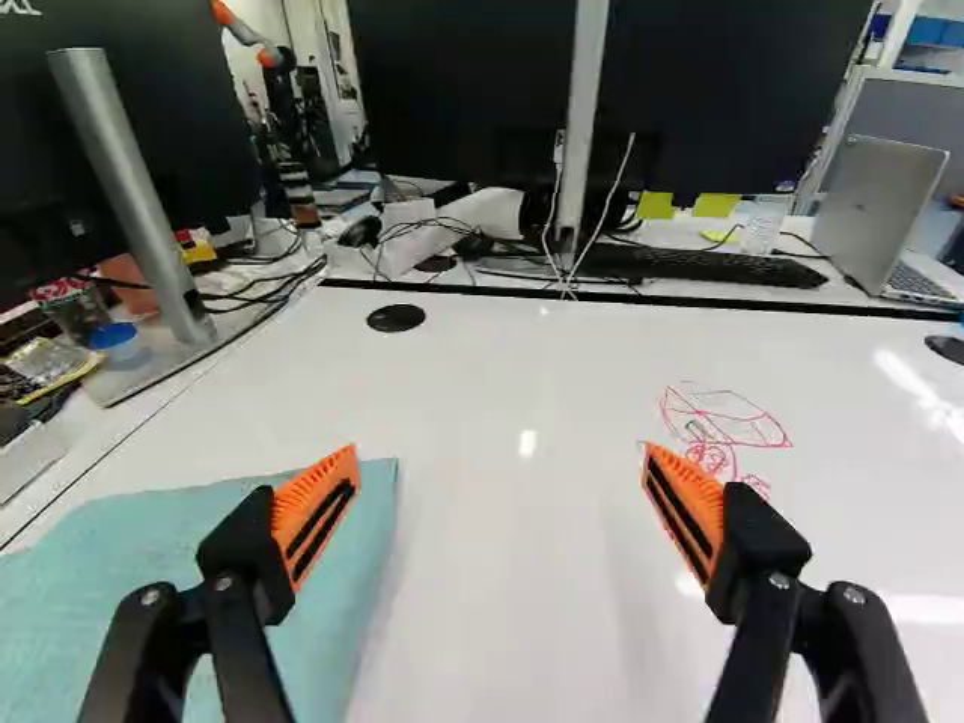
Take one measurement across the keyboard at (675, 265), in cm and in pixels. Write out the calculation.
Real size ≈ 41.4 cm
Edges: (587, 259), (824, 276)
Size in pixels = √((824 - 587)² + (276 - 259)²) = 238 px
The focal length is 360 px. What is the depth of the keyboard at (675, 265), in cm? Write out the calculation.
Depth = focal length · real size / size in pixels = 360 · 41.4 / 238 = 62.6 cm
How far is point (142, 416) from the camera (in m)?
0.42
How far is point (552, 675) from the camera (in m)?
0.21
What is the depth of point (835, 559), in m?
0.26
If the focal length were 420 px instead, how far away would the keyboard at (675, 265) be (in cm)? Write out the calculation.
Depth = focal length · real size / size in pixels = 420 · 41.4 / 238 = 73.1 cm
